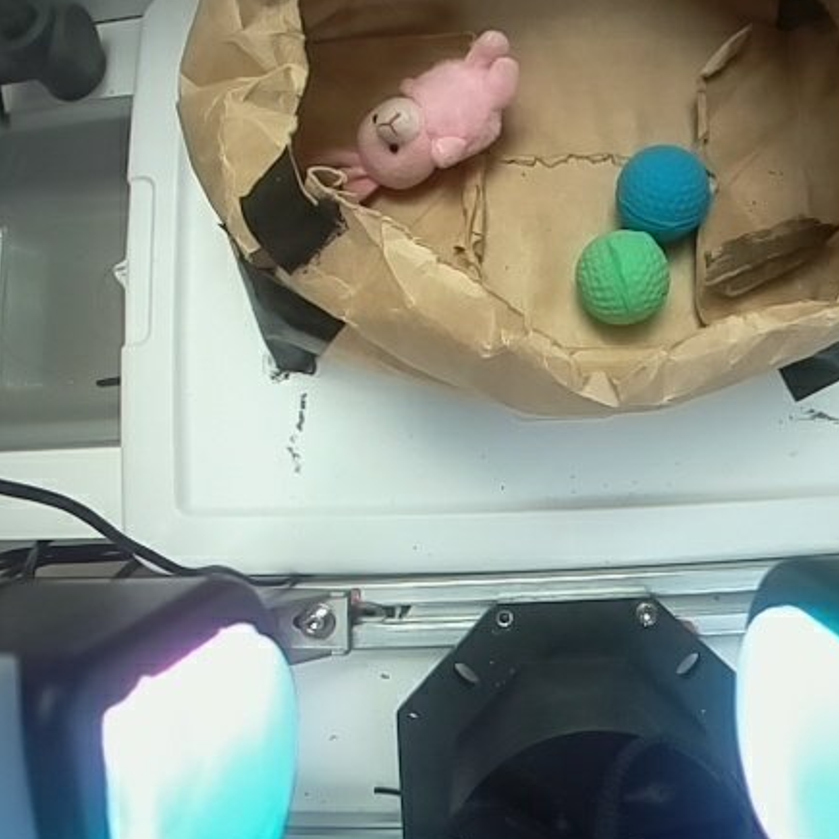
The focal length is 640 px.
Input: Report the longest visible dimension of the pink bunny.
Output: Approximately 8.8 cm
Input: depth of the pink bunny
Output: Approximately 26.7 cm
